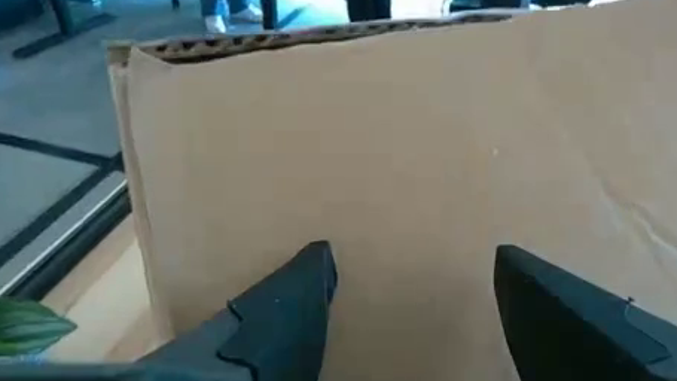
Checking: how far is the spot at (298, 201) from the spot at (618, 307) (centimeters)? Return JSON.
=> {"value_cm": 8.5}
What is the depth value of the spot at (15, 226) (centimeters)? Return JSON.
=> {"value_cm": 196.7}
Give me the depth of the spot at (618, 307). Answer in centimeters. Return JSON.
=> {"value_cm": 7.1}
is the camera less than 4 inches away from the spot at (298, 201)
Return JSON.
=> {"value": false}
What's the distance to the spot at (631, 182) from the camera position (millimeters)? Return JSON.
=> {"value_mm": 152}
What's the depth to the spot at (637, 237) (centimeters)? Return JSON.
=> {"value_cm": 14.7}
